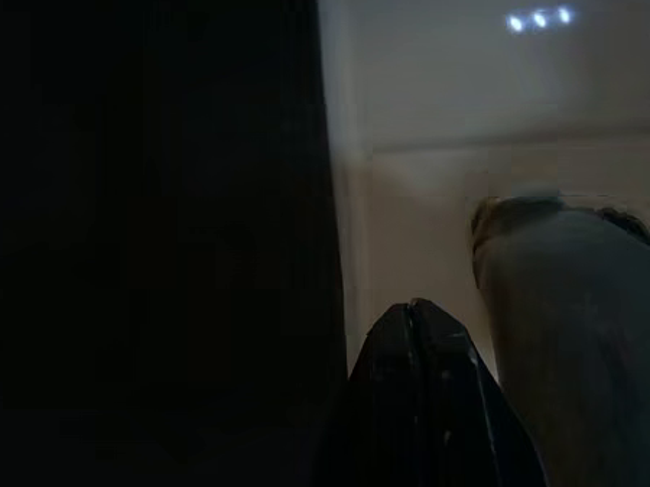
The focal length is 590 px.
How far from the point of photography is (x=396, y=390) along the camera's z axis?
79 millimetres

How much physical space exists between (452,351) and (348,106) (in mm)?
590

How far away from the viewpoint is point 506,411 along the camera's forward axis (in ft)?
0.243

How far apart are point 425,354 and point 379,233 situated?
1.909 ft

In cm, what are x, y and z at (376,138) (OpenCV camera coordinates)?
(5.8, -11.6, 64.8)

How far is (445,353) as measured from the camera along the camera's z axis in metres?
0.082

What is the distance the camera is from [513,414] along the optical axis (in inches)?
2.92

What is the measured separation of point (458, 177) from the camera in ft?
2.081

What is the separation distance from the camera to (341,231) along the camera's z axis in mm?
670

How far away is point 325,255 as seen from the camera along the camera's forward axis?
2.228 ft

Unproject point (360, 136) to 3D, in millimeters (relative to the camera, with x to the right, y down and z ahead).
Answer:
(41, -118, 651)

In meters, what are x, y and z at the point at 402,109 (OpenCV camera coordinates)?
(0.085, -0.146, 0.637)

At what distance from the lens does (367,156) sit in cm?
65.2

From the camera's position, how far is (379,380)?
0.081 metres

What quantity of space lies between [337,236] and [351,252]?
0.026 meters
